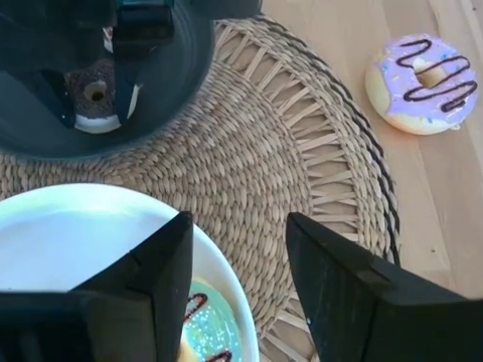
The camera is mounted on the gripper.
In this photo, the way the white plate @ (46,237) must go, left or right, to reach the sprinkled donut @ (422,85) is right.
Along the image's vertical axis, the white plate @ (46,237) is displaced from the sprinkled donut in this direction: down.
